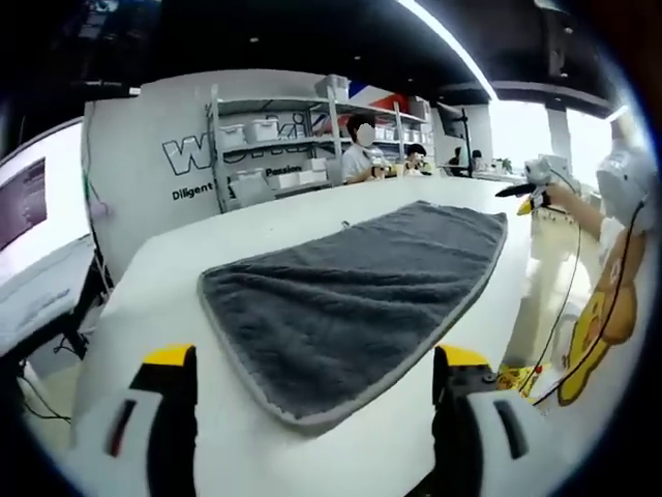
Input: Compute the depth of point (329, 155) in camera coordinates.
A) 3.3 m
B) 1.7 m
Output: A)
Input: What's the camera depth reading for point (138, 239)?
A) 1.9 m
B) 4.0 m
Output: A)
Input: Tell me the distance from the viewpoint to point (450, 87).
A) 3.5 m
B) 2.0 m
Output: A)
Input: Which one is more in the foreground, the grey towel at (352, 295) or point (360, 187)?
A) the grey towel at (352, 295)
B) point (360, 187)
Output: A)
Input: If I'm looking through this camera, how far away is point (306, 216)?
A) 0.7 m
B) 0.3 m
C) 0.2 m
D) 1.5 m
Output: A)
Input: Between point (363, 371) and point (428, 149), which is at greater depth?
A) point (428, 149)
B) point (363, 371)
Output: A)
